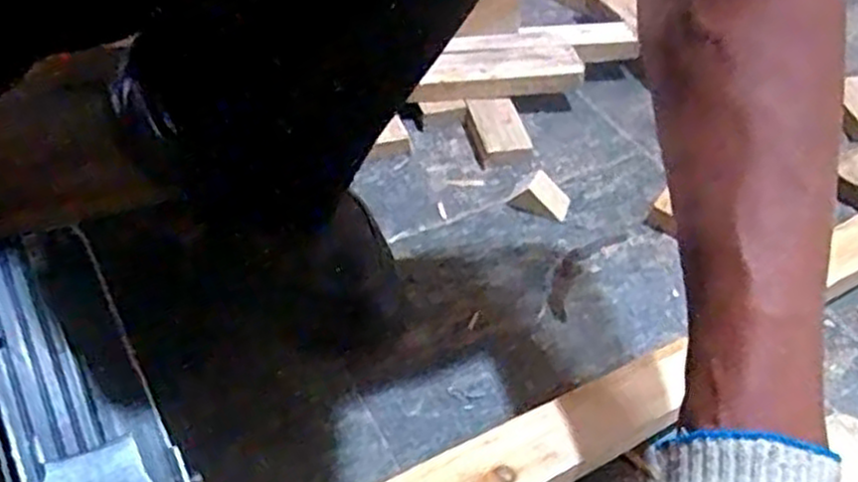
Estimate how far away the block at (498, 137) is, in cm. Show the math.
Edge pixels: (498, 98), (498, 165)
Actual span ≈ 5.4 cm
Apparent span = 165 - 98 = 67 px
Focal length ≈ 770 px
Distance = focal length * actual span / apparent span = 770 * 5.4 / 67 = 62.1 cm
